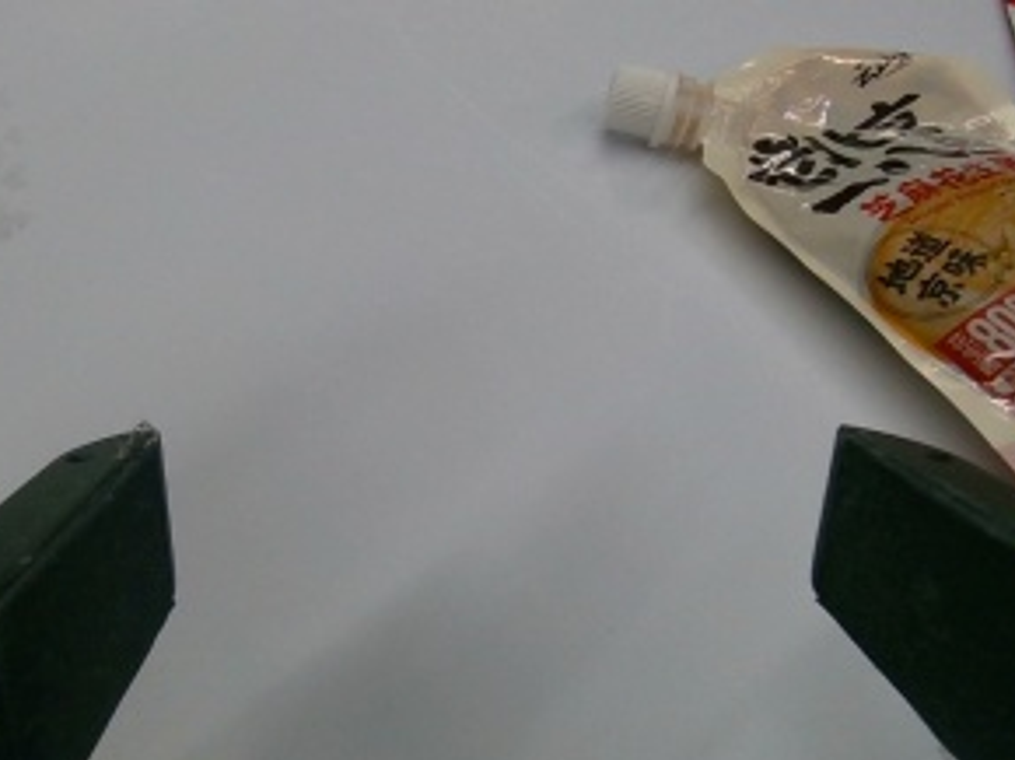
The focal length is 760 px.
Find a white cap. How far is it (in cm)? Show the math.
Location: (659, 99)
Opposite edges: (612, 93), (702, 120)
Size in the image = √((702 − 612)² + (120 − 93)²) = 94 px
Real size ≈ 2.6 cm
Depth = focal length × real size ÷ size in the image = 760 × 2.6 ÷ 94 = 21.0 cm
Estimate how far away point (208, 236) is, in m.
0.210
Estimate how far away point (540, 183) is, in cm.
21.2
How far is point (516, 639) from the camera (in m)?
0.140
